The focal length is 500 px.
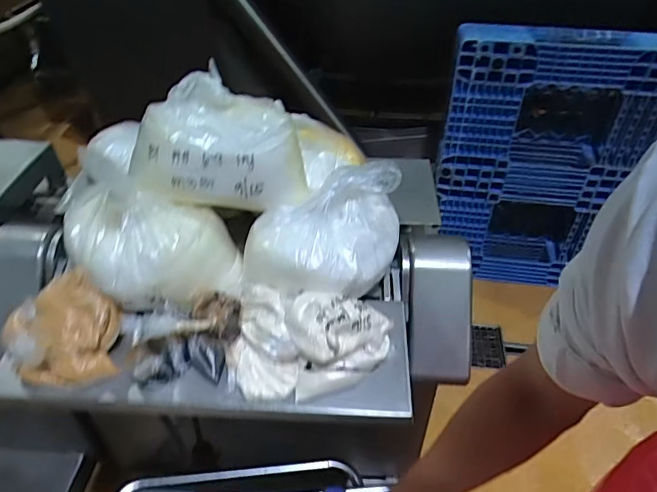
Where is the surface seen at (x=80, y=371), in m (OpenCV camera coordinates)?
(-0.350, 0.177, 0.718)

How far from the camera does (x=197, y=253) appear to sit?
0.755m

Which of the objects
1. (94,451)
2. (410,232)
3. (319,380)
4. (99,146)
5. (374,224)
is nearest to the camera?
(319,380)

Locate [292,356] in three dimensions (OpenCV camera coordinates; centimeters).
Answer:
(-5.0, 15.5, 71.2)

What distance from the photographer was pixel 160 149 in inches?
29.71

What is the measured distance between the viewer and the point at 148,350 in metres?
0.719

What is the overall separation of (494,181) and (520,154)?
140 millimetres

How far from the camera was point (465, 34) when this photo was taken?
171.9cm

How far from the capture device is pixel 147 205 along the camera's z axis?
29.26 inches

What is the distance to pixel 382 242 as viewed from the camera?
0.779 m

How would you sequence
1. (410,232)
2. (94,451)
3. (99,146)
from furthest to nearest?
(94,451) → (410,232) → (99,146)

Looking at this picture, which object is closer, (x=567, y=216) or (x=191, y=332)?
(x=191, y=332)

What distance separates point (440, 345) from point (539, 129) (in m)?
1.379

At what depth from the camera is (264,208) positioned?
2.631 ft

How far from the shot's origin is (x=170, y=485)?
3.048 feet

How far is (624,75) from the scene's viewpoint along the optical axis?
5.404ft

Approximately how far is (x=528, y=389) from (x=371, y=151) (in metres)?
2.001

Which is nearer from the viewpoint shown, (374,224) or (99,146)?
(374,224)

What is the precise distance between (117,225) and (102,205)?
40mm

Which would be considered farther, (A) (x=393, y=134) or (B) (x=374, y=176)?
(A) (x=393, y=134)

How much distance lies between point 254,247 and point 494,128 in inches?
55.60

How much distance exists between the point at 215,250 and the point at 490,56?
4.447ft

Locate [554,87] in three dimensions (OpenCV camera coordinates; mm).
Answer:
(784, -548, 1727)
